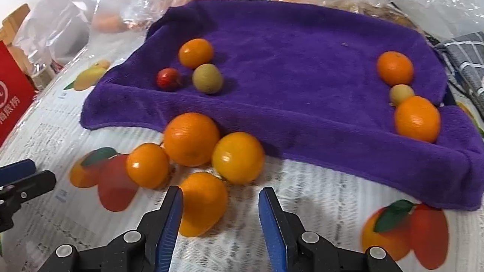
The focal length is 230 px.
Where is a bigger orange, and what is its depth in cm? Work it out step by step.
Position in the image: (191, 135)
Edges: (179, 164), (200, 114)
Span in pixels = sqrt((200 - 179)**2 + (164 - 114)**2) = 54 px
Actual span ~ 3.6 cm
Depth = focal length * actual span / span in pixels = 230 * 3.6 / 54 = 15.3 cm
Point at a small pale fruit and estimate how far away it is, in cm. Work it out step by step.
Position in the image: (208, 81)
Edges: (199, 66), (216, 92)
Span in pixels = sqrt((216 - 199)**2 + (92 - 66)**2) = 31 px
Actual span ~ 2.8 cm
Depth = focal length * actual span / span in pixels = 230 * 2.8 / 31 = 20.8 cm
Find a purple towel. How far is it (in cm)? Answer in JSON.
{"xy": [304, 87], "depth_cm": 20.0}
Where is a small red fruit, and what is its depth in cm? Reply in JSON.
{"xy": [168, 77], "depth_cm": 21.3}
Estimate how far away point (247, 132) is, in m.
0.16
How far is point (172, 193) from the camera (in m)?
0.11
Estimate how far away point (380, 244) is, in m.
0.11
